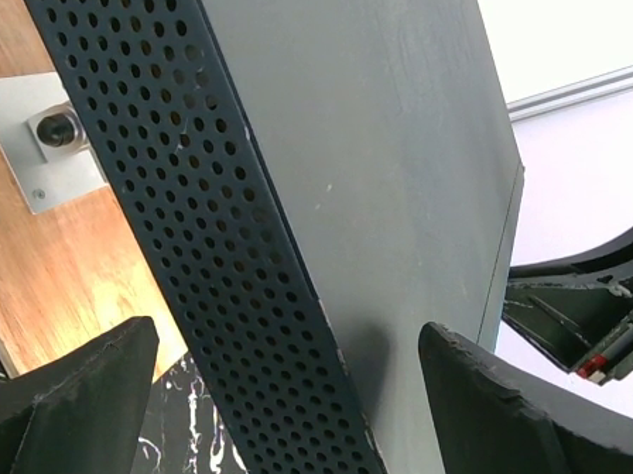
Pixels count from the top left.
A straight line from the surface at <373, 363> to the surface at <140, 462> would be 39 centimetres long.
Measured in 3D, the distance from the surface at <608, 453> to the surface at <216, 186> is 9 centimetres.
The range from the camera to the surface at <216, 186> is 12 centimetres.
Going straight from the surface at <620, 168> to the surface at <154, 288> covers 77 centimetres.
